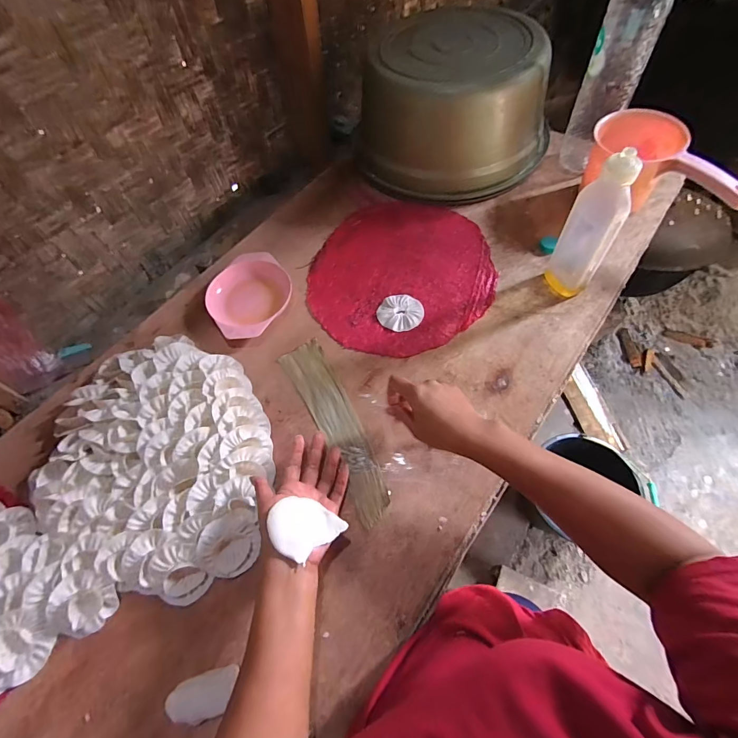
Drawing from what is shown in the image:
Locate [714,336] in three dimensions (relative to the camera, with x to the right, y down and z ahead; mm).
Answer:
(1425, -133, 1602)

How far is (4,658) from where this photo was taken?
1.440 feet

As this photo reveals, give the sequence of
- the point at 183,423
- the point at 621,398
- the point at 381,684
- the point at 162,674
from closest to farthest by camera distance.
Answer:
the point at 381,684 → the point at 162,674 → the point at 183,423 → the point at 621,398

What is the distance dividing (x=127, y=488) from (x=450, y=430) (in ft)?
1.422

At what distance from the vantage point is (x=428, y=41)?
2.454 feet

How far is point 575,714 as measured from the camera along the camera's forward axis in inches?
8.65

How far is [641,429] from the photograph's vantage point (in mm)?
1484

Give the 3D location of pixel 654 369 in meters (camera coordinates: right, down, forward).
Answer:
(1.173, 0.004, 1.596)

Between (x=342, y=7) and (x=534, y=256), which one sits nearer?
(x=534, y=256)

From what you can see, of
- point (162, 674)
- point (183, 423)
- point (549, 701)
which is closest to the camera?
point (549, 701)

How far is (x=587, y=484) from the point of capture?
1.243 feet

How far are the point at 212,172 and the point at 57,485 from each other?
68.3cm

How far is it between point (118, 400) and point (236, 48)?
69.9cm

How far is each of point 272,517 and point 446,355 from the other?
352 millimetres

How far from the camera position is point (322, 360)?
629mm

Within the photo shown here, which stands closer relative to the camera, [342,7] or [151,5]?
[151,5]

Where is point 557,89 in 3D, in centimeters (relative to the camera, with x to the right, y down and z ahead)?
(82.5, -122.1, 171.7)

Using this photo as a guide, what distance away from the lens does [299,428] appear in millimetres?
573

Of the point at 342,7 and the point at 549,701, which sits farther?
the point at 342,7

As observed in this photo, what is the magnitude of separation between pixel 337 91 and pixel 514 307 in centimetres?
79.5

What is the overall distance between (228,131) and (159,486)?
2.437ft

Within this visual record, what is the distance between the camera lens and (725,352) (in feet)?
5.184

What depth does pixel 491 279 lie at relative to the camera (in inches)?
26.66
